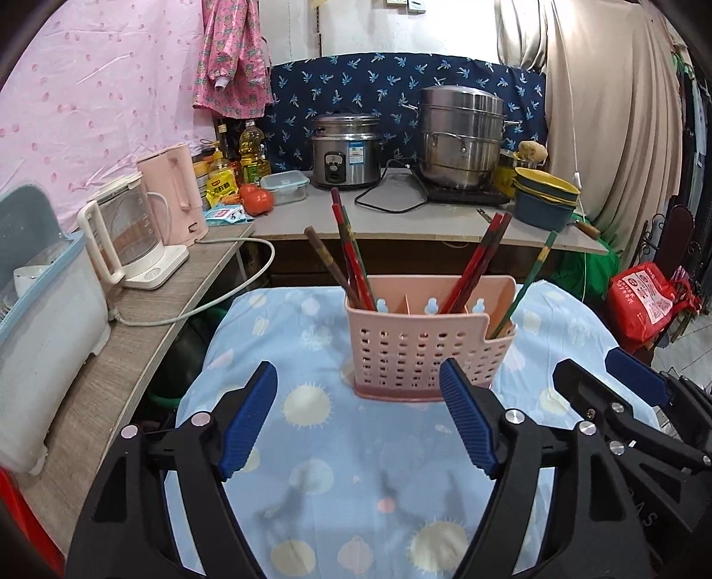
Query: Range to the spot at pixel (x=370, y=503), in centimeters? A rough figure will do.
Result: Roughly 22 cm
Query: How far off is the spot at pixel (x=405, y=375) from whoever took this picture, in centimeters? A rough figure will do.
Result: Roughly 29 cm
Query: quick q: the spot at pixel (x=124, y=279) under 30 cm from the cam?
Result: No
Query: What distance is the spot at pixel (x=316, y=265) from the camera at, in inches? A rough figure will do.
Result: Roughly 33 in
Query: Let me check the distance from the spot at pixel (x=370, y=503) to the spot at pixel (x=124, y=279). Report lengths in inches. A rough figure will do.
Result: Roughly 23 in
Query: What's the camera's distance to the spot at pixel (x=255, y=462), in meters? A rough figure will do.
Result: Roughly 0.25 m
